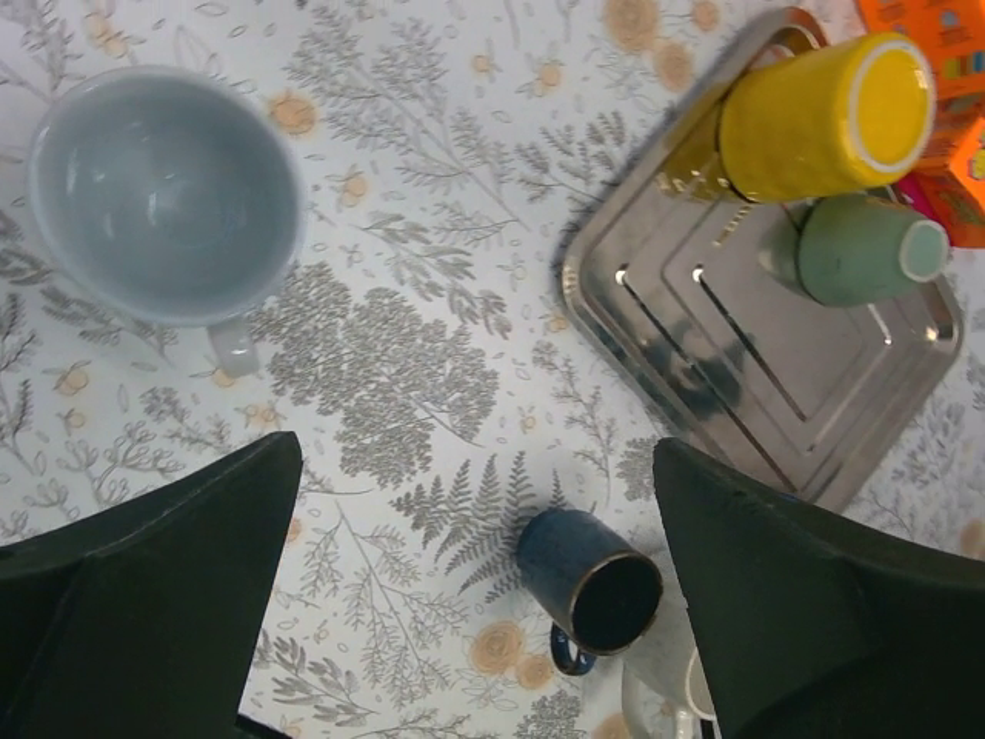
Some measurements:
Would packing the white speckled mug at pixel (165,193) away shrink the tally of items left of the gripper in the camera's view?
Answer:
yes
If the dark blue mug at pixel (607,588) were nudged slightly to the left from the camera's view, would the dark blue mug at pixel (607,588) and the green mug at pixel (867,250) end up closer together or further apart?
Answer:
further apart
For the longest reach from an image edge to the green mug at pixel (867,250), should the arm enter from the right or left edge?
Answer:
left
